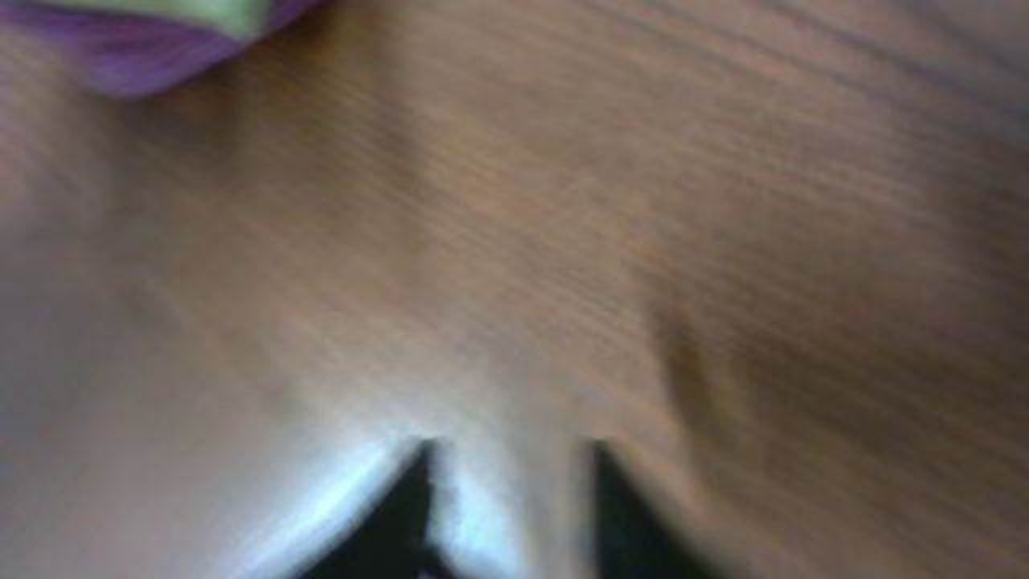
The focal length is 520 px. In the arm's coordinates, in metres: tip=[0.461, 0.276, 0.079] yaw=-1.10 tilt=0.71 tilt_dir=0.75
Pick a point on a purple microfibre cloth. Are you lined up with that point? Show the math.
Purple microfibre cloth: pixel (140, 53)
Spot straight below the gripper: (569, 452)
Offset right in the picture ≈ -0.182 m
Offset up in the picture ≈ 0.165 m
Picture right, in the arm's axes = (cos(yaw), sin(yaw)) = (cos(-1.10), sin(-1.10)) = (0.454, -0.891)
Picture up, in the arm's axes = (-sin(yaw), cos(yaw)) = (0.891, 0.454)
Move = offset right × picture right + offset up × picture up = -0.182 × (0.454, -0.891) + 0.165 × (0.891, 0.454) = (0.064, 0.237) m
New position = tip + move = (0.461, 0.276) + (0.064, 0.237) = (0.525, 0.513) m
Distance to move = √(0.064² + 0.237²) = 0.245 m
Lined up (within 0.02 m)? 0.245 ≥ 0.02, so no
